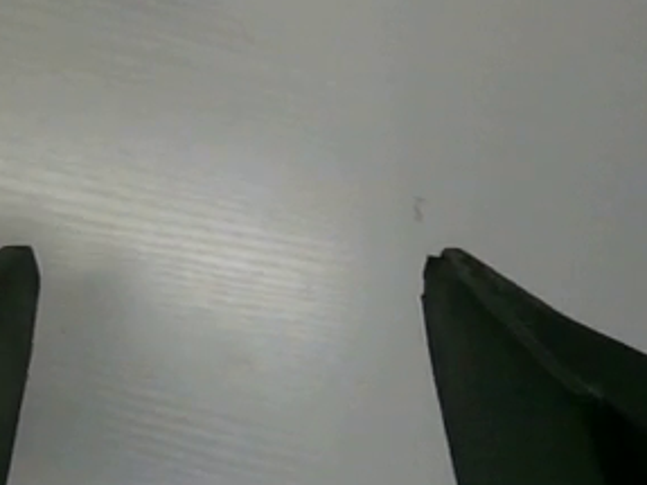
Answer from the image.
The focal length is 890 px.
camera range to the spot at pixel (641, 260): 40 cm
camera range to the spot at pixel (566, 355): 10 cm
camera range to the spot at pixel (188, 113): 33 cm
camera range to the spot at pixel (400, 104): 36 cm
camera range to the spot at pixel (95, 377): 32 cm
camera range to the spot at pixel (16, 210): 31 cm
